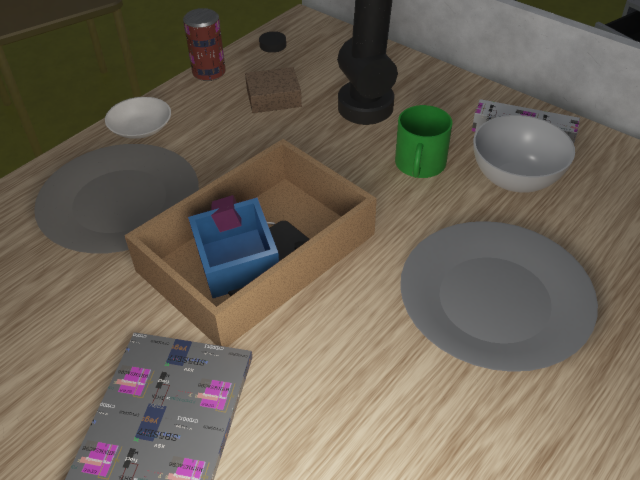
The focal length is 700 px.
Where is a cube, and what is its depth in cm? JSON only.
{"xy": [225, 214], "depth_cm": 97.8}
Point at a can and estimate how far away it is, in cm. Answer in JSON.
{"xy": [204, 44], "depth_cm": 130.2}
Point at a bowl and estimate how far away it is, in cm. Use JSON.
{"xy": [138, 117], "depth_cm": 127.8}
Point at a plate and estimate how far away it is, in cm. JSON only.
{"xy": [111, 195], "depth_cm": 113.2}
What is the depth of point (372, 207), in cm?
101.9
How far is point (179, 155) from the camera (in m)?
1.181
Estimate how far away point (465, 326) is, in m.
0.940
